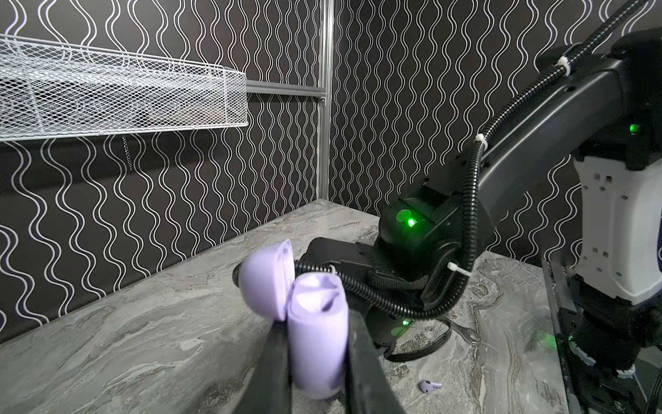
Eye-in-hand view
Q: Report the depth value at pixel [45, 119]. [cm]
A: About 29.0 cm
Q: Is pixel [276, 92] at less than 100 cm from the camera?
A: Yes
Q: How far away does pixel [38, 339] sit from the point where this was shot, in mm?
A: About 386 mm
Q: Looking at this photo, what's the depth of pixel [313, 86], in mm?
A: About 879 mm
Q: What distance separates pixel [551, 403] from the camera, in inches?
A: About 14.2 in
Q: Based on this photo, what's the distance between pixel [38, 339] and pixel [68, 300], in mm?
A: About 86 mm
